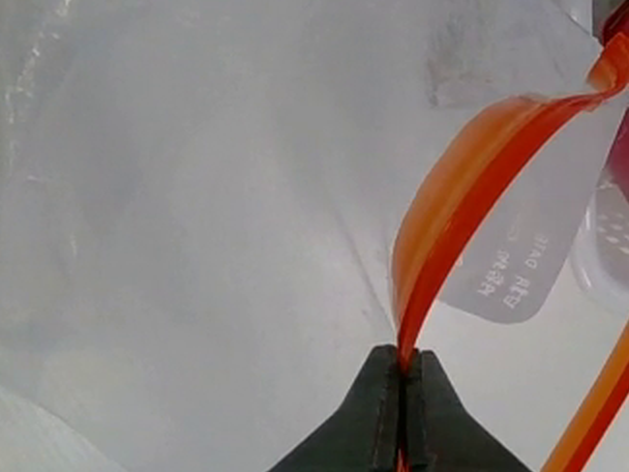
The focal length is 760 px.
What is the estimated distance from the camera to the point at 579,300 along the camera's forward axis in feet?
1.40

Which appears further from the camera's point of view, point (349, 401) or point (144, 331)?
point (144, 331)

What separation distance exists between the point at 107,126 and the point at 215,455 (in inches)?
6.87

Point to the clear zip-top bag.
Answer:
(184, 88)

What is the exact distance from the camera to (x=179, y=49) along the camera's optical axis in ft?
1.19

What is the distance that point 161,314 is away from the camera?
1.256 feet

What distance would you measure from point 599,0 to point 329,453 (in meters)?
0.37

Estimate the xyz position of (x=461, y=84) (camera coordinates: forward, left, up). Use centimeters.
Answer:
(38.5, -7.6, 7.8)

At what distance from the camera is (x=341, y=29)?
37.4cm

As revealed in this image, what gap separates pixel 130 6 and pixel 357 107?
11.3 cm

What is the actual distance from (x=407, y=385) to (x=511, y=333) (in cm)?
31.8

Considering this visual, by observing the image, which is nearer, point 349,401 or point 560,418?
point 349,401

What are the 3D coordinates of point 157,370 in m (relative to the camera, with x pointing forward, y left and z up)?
(0.387, 0.077, -0.067)

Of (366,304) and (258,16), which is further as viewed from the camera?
(366,304)

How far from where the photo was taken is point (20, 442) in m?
0.38

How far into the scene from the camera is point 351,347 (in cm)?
40.4

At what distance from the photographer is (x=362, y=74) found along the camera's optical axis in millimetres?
380

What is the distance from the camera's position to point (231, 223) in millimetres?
381
